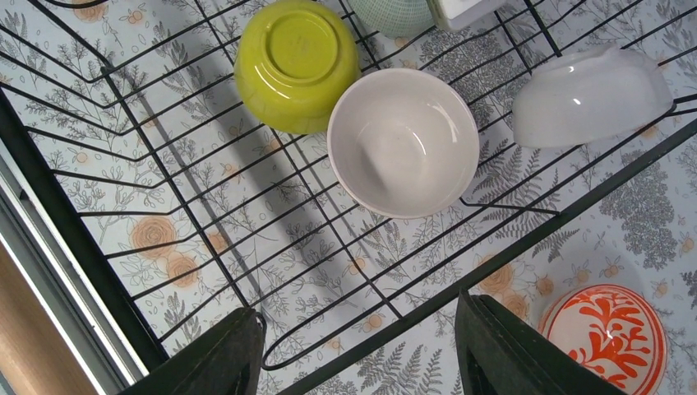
For a two-finger grasp, how wide is the plain white bowl seen at (403, 137)? 0.113 meters
Find the distance between the orange-patterned bowl seen at (601, 324) and the camera. 0.347 meters
What's the depth to the plain white bowl seen at (403, 137)? 0.316 meters
